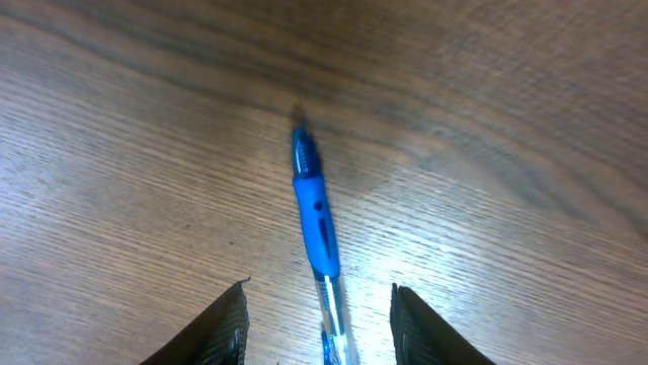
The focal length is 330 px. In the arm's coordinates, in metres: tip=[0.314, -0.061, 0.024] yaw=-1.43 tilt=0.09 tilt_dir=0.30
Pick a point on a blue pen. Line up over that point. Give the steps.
Blue pen: at (320, 242)
Where the gripper would land: (321, 254)
Offset right in the image ≈ 0.000 m
Offset up in the image ≈ 0.005 m
Image right, in the arm's axes = (cos(yaw), sin(yaw)) = (cos(-1.43), sin(-1.43)) = (0.140, -0.990)
Image up, in the arm's axes = (-sin(yaw), cos(yaw)) = (0.990, 0.140)
Move = offset right × image right + offset up × image up = 0.000 × (0.140, -0.990) + 0.005 × (0.990, 0.140) = (0.005, 0.001) m
Target = tip + move = (0.314, -0.061) + (0.005, 0.001) = (0.319, -0.060) m
Distance to move = √(0.005² + 0.001²) = 0.005 m
Lined up already (within 0.02 m)? 0.005 < 0.02, so yes
